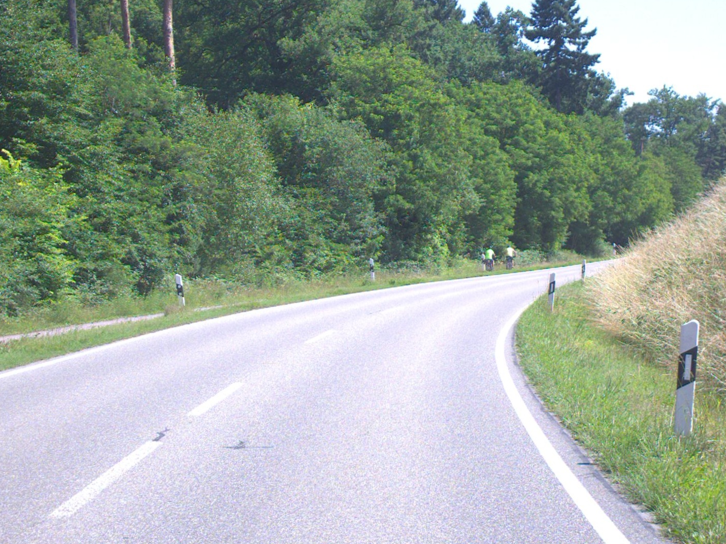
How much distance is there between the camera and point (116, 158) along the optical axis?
58.3 metres

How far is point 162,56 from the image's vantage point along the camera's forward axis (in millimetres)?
64260

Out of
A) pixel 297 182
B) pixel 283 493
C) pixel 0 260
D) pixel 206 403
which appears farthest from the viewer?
pixel 297 182

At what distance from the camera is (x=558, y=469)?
40.5 ft

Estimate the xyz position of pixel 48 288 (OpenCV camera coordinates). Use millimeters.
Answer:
(-8610, 446, 48469)

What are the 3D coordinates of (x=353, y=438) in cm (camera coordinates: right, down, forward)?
(-8, 133, 1431)

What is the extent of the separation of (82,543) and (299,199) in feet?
211

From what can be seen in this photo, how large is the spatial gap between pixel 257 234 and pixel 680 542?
207 feet

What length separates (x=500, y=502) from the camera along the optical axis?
10699mm

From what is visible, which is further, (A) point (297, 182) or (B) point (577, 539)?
(A) point (297, 182)

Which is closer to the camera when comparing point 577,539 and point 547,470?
point 577,539

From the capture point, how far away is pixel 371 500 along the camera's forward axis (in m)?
10.7

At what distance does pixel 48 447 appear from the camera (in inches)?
533

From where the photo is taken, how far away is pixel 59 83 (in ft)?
187

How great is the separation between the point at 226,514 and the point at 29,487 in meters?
1.73

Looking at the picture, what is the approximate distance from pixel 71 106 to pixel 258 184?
14.3 metres

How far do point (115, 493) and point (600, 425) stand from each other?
5.05m

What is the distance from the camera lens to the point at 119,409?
1673cm

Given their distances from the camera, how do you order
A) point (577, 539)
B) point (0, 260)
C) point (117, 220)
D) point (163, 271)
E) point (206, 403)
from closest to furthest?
point (577, 539)
point (206, 403)
point (0, 260)
point (117, 220)
point (163, 271)

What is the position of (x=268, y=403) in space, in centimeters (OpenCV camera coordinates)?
(-94, 130, 1754)

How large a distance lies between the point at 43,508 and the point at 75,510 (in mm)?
189

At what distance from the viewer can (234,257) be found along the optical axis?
236 feet

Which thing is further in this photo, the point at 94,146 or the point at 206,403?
the point at 94,146
